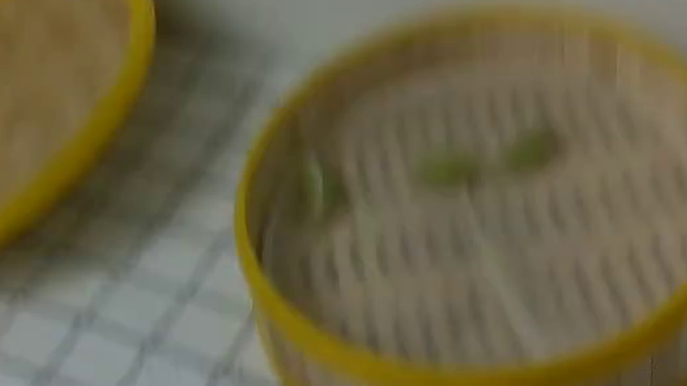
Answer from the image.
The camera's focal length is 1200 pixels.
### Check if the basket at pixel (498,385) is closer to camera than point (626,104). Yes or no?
Yes

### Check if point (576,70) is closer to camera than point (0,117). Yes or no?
Yes

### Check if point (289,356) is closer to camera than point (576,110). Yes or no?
Yes

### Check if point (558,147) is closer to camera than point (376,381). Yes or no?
No

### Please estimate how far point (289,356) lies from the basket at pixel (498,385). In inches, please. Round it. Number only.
5

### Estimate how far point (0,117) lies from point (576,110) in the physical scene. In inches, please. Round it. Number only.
15

